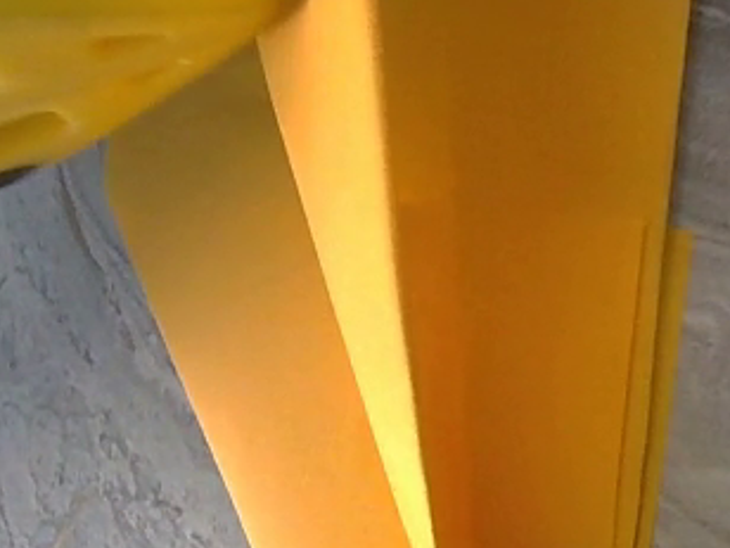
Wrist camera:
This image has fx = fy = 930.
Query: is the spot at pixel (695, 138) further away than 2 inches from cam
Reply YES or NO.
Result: YES.
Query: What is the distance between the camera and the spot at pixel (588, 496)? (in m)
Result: Approximately 0.087 metres.
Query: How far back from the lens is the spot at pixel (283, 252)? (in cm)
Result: Estimated at 12.1 centimetres.
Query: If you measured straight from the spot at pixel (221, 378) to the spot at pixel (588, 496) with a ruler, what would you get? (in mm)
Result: Estimated: 58 millimetres.
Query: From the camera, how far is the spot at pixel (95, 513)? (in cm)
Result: 14.5 centimetres, roughly.
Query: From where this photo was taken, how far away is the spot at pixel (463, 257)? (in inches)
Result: About 3.6 inches.
